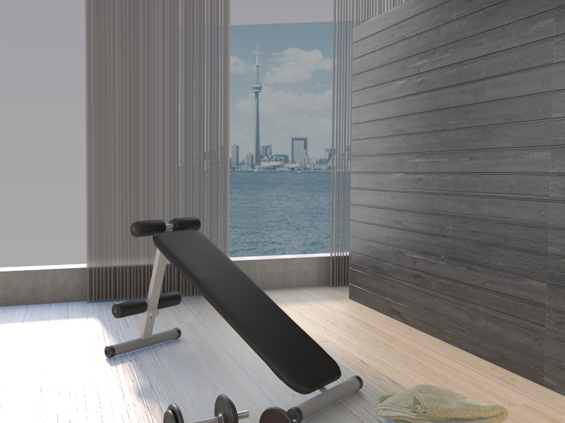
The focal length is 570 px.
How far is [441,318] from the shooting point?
349 centimetres

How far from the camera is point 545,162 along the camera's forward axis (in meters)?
2.71

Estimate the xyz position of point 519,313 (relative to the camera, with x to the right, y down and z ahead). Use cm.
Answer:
(118, 51, 289)

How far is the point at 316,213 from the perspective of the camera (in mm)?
33973

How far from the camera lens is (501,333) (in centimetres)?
301

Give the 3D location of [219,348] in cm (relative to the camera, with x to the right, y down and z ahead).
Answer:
(-36, 78, 327)

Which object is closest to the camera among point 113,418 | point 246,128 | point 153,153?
point 113,418

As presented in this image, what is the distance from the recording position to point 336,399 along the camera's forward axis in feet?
8.18

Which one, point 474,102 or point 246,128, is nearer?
point 474,102

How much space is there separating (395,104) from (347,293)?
1698 millimetres

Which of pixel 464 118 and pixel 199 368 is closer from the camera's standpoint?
pixel 199 368

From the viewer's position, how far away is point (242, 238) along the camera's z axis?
114 feet

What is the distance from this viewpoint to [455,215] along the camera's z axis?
3.34 m

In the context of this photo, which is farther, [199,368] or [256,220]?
[256,220]

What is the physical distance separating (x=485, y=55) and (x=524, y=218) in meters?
0.91

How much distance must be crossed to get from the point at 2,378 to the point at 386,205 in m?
2.59

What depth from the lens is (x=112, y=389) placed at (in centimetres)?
265

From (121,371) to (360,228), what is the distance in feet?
7.14

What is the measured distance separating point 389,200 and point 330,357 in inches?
64.4

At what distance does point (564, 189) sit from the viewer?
2613 mm

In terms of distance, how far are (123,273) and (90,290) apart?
273 millimetres

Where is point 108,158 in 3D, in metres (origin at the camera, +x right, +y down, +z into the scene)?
(-1.32, -0.40, 4.32)

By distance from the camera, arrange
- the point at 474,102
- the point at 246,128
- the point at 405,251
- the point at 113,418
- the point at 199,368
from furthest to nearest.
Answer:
the point at 246,128, the point at 405,251, the point at 474,102, the point at 199,368, the point at 113,418
